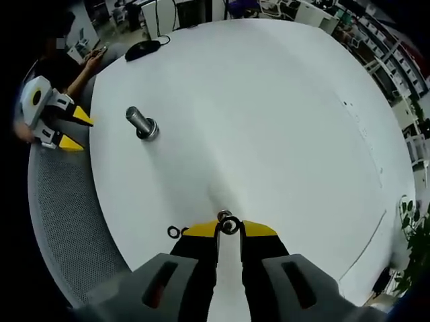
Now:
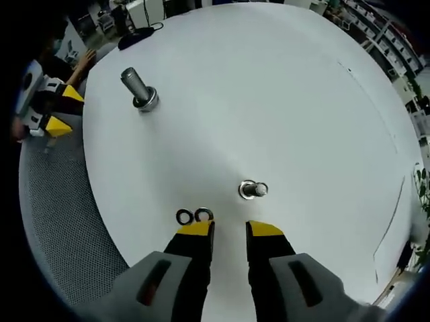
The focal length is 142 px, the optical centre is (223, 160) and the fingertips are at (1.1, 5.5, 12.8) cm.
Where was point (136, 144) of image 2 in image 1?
[139, 169]
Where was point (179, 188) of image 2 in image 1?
[178, 208]
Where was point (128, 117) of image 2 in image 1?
[132, 141]
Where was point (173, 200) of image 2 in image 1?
[170, 217]
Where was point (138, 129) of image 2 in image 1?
[141, 157]
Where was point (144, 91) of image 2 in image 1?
[145, 126]
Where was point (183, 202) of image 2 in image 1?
[177, 219]
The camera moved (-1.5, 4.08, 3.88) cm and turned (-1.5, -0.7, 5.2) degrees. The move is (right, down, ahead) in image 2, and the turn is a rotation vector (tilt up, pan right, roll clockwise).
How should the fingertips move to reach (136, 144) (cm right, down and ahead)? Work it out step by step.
In image 1: (139, 169)
Lens distortion: too large to triangulate
Estimated depth ~ 15.7 cm
Right of the camera ~ -11.2 cm
Down from the camera ~ -2.0 cm
Offset = (right, down, depth) - fingertips = (-11.2, -2.0, 15.7) - (1.1, 5.5, 12.8) = (-12.3, -7.5, 2.9) cm
Between the fingers? no
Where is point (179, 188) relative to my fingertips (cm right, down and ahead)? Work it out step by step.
In image 1: (178, 208)
Lens distortion: too large to triangulate
Estimated depth ~ 14.5 cm
Right of the camera ~ -4.6 cm
Down from the camera ~ 3.0 cm
Offset = (right, down, depth) - fingertips = (-4.6, 3.0, 14.5) - (1.1, 5.5, 12.8) = (-5.7, -2.5, 1.7) cm
Between the fingers? no
